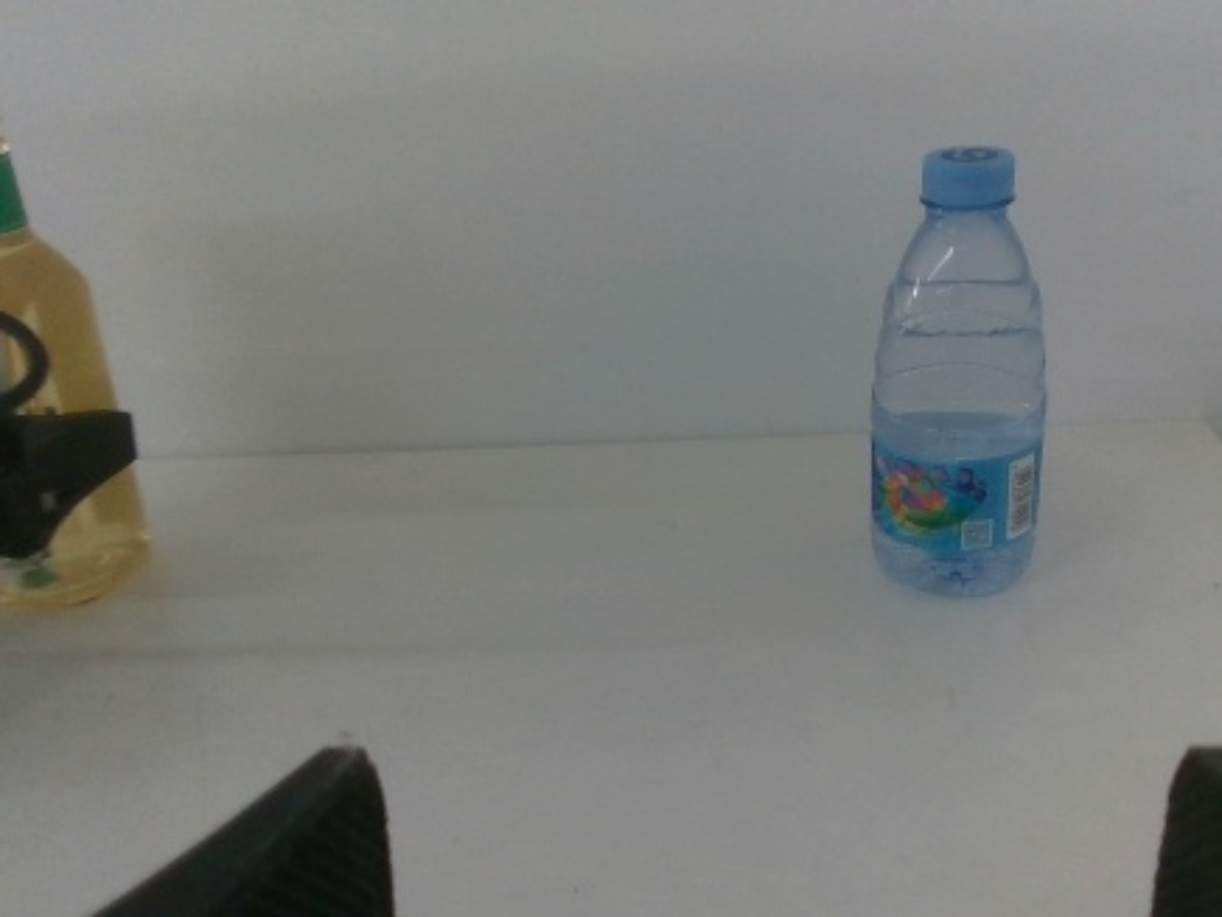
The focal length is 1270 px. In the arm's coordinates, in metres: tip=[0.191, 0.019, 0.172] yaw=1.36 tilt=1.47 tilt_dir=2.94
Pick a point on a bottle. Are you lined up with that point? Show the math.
Bottle: at (959, 354)
Going straight down, the gripper lands: below the image
Error right in the image ~ 0.080 m
Error up in the image ~ 0.345 m
Image right, in the arm's axes = (cos(yaw), sin(yaw)) = (cos(1.36), sin(1.36)) = (0.209, 0.978)
Image up, in the arm's axes = (-sin(yaw), cos(yaw)) = (-0.978, 0.209)
Move = error right * image right + error up * image up = 0.080 * (0.209, 0.978) + 0.345 * (-0.978, 0.209) = (-0.321, 0.150) m
New position = tip + move = (0.191, 0.019) + (-0.321, 0.150) = (-0.130, 0.169) m
Distance to move = sqrt((-0.321)**2 + 0.150**2) = 0.354 m
Lined up (within 0.02 m)? 0.354 >= 0.02, so no
